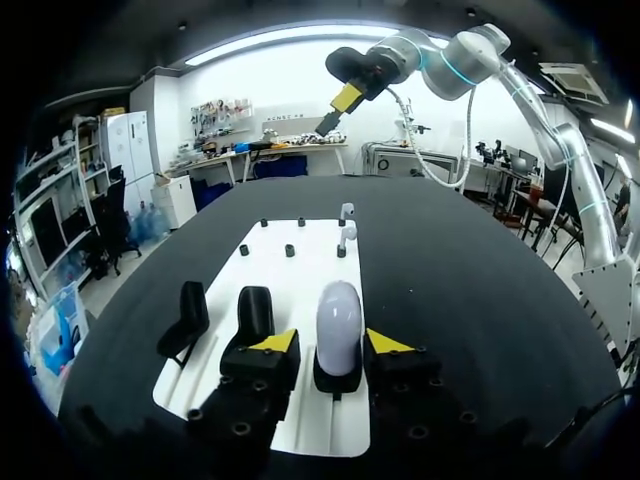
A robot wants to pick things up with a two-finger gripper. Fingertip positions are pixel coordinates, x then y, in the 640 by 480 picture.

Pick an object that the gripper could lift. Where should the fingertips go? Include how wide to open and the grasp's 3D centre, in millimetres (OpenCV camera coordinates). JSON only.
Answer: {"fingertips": [[300, 344], [375, 344]], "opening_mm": 45, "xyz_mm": [2, 56, 117]}

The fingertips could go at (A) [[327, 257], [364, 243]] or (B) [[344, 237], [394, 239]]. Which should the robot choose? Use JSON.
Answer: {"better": "A", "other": "misses"}

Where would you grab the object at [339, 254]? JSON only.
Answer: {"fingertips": [[334, 245], [358, 254]]}

